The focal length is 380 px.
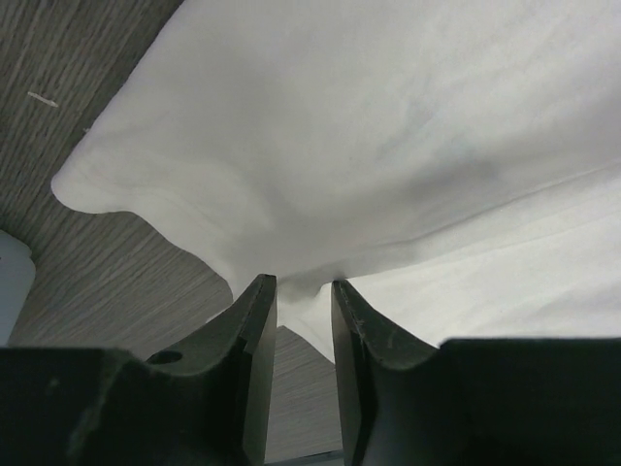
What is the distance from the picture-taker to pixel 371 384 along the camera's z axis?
6.2 centimetres

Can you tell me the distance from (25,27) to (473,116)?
0.154 meters

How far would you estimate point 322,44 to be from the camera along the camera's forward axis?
0.382 ft

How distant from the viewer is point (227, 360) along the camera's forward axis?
6.8 cm

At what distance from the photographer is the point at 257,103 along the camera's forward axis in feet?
0.431

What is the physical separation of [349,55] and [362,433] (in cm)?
10.4

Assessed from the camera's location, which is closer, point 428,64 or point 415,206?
point 428,64

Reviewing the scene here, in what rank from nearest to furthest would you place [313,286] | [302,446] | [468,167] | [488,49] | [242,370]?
[242,370] < [488,49] < [468,167] < [313,286] < [302,446]

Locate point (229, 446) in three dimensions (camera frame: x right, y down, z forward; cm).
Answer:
(-1.5, 4.0, 7.1)

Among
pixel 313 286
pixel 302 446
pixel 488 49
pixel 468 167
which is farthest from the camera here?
pixel 302 446

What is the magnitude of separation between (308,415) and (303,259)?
19.5cm

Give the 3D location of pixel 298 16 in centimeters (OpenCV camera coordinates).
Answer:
(-0.4, -6.5, 11.2)

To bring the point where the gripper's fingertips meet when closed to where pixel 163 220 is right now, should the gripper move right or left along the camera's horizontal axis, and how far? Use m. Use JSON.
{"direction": "left", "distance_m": 0.064}

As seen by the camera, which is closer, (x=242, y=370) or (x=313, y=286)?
(x=242, y=370)

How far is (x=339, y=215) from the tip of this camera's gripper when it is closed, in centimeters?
3.3

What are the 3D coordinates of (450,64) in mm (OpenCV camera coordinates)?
(43, -53, 117)

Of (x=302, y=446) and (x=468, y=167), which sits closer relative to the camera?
(x=468, y=167)

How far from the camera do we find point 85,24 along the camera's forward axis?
0.410 ft

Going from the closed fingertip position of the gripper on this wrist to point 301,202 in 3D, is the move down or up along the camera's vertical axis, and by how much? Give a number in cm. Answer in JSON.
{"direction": "up", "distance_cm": 3.2}

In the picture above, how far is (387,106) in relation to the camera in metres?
0.126

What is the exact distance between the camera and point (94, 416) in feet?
0.102

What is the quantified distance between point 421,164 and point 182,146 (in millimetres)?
88

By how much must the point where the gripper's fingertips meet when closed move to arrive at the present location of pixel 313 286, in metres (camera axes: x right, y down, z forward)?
(0.005, 0.007, 0.037)

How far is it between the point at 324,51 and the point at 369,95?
0.065 ft

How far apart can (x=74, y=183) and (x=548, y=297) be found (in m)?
0.216

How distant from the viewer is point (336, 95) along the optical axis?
0.415ft

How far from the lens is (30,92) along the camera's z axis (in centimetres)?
14.4
